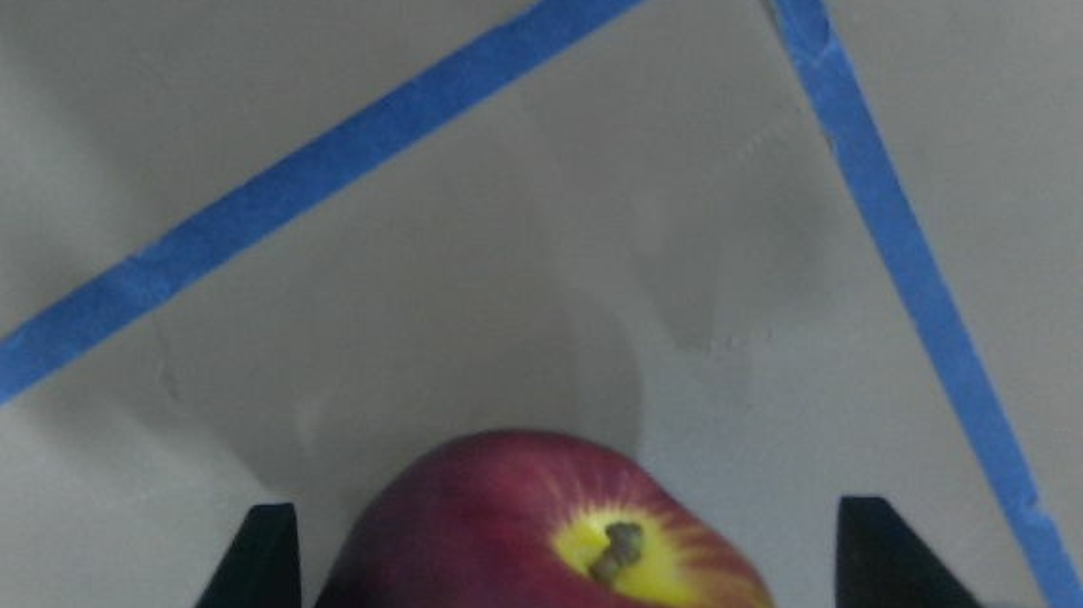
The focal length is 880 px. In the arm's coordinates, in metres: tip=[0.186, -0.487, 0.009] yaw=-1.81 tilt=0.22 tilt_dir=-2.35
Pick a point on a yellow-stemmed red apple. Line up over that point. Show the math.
Yellow-stemmed red apple: pixel (519, 544)
Going straight down, the gripper lands at: (561, 520)
Error right in the image ~ -0.008 m
Error up in the image ~ 0.001 m
Image right, in the arm's axes = (cos(yaw), sin(yaw)) = (cos(-1.81), sin(-1.81)) = (-0.237, -0.972)
Image up, in the arm's axes = (-sin(yaw), cos(yaw)) = (0.972, -0.237)
Move = error right * image right + error up * image up = -0.008 * (-0.237, -0.972) + 0.001 * (0.972, -0.237) = (0.003, 0.008) m
Goal = tip + move = (0.186, -0.487) + (0.003, 0.008) = (0.189, -0.479) m
Distance to move = sqrt(0.003**2 + 0.008**2) = 0.009 m
Lined up already (within 0.02 m)? 0.009 < 0.02, so yes
